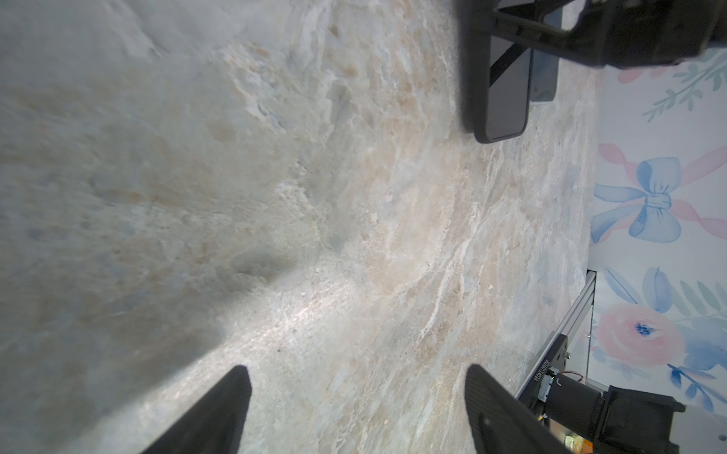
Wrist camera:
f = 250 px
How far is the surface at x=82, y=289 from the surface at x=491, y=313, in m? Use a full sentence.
The straight-line distance between the surface at x=82, y=289 and the surface at x=491, y=313 is 0.302 metres.
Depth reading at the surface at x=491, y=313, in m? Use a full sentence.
The surface at x=491, y=313 sits 0.266 metres from the camera.
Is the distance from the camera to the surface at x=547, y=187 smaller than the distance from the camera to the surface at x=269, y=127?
no
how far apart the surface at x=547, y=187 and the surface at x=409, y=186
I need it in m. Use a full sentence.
The surface at x=547, y=187 and the surface at x=409, y=186 are 0.251 metres apart.
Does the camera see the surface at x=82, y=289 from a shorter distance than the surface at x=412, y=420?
yes
